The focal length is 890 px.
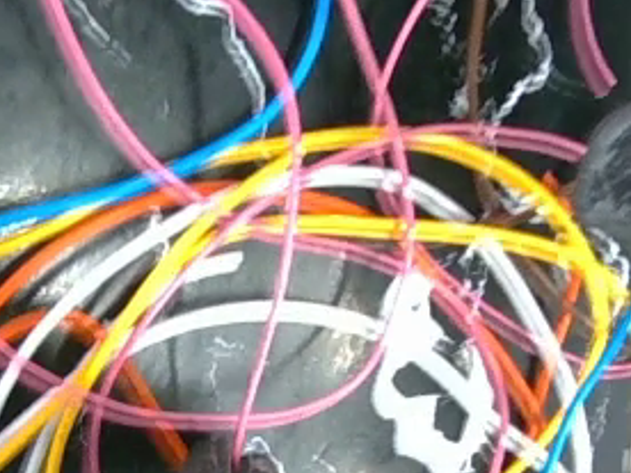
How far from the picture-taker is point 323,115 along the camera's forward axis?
0.509 ft

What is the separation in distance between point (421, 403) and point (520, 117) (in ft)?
0.19

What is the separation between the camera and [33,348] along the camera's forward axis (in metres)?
0.13

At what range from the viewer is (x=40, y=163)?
0.13 m

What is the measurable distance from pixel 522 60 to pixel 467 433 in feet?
0.23

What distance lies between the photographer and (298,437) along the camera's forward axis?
0.517ft

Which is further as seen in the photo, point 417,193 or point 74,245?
point 417,193

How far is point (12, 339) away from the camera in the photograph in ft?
0.44

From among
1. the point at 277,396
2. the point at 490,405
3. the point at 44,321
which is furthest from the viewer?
the point at 490,405

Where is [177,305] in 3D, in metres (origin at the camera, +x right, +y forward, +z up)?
(-0.023, 0.146, -0.011)

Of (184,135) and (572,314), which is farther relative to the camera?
(572,314)

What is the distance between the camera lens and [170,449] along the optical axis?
0.480 ft

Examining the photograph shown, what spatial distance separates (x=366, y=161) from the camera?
157 mm

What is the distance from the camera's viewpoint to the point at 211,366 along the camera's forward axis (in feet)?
0.49

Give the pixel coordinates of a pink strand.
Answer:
[289,259]

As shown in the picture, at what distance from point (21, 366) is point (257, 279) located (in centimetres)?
4.2

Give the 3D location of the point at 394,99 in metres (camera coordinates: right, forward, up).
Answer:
(0.013, 0.162, 0.023)
